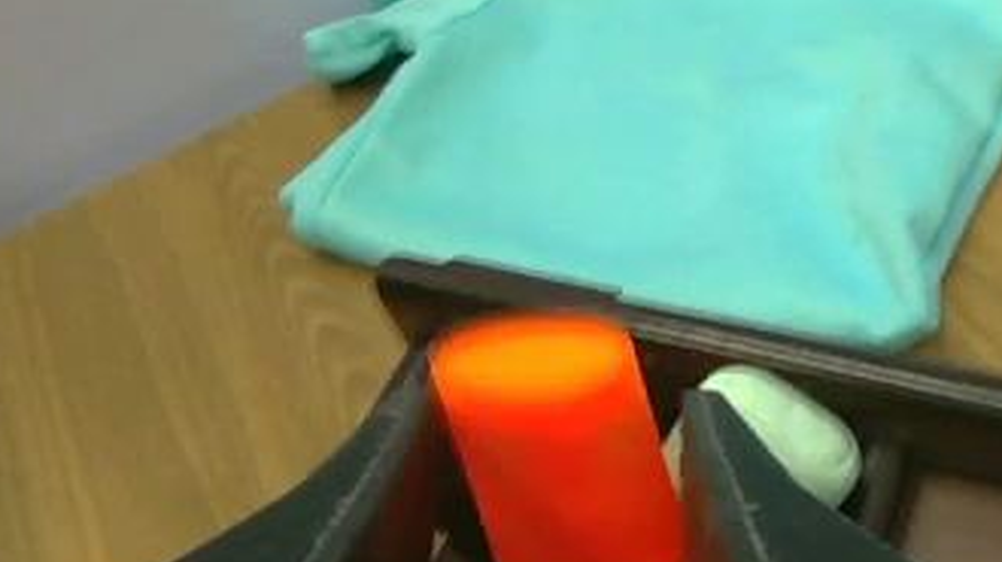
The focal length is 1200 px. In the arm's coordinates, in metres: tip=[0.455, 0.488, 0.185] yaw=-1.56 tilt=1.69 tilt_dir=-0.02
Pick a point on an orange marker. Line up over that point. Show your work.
Orange marker: pixel (541, 393)
Where the gripper would land: (557, 422)
Error right in the image ~ 0.003 m
Error up in the image ~ -0.010 m (measured in the arm's xy plane; from this camera angle, the point appears above the landing spot)
Image right, in the arm's axes = (cos(yaw), sin(yaw)) = (cos(-1.56), sin(-1.56)) = (0.011, -1.000)
Image up, in the arm's axes = (-sin(yaw), cos(yaw)) = (1.000, 0.011)
Move = error right * image right + error up * image up = 0.003 * (0.011, -1.000) + (-0.010) * (1.000, 0.011) = (-0.010, -0.003) m
New position = tip + move = (0.455, 0.488) + (-0.010, -0.003) = (0.445, 0.485) m
Distance to move = sqrt((-0.010)**2 + (-0.003)**2) = 0.010 m
Already lined up (within 0.02 m)? 0.010 < 0.02, so yes
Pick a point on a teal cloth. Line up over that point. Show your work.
Teal cloth: pixel (724, 89)
Where the gripper would land: (557, 422)
Error right in the image ~ 0.025 m
Error up in the image ~ 0.263 m
Image right, in the arm's axes = (cos(yaw), sin(yaw)) = (cos(-1.56), sin(-1.56)) = (0.011, -1.000)
Image up, in the arm's axes = (-sin(yaw), cos(yaw)) = (1.000, 0.011)
Move = error right * image right + error up * image up = 0.025 * (0.011, -1.000) + 0.263 * (1.000, 0.011) = (0.263, -0.022) m
New position = tip + move = (0.455, 0.488) + (0.263, -0.022) = (0.718, 0.466) m
Distance to move = sqrt(0.263**2 + (-0.022)**2) = 0.264 m
Already lined up (within 0.02 m)? 0.264 >= 0.02, so no
